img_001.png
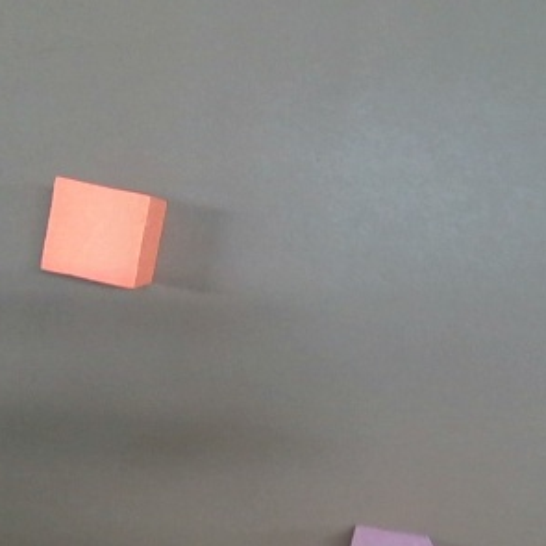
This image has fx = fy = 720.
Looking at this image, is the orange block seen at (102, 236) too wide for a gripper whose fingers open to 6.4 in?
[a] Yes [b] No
b

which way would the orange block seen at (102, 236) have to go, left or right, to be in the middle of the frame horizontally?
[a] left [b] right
b

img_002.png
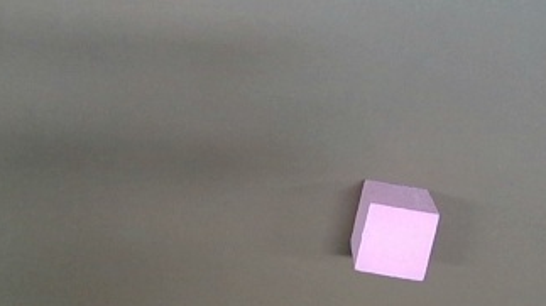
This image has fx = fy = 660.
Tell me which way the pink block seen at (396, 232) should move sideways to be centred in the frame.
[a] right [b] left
b

